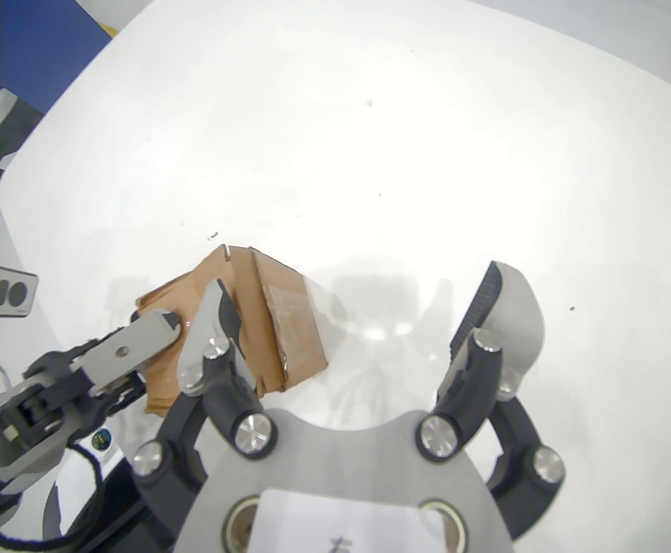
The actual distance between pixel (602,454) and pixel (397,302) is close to 17 cm.
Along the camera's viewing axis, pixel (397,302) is 20 cm out.
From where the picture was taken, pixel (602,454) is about 15 cm away.
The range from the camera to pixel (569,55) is 23 cm.
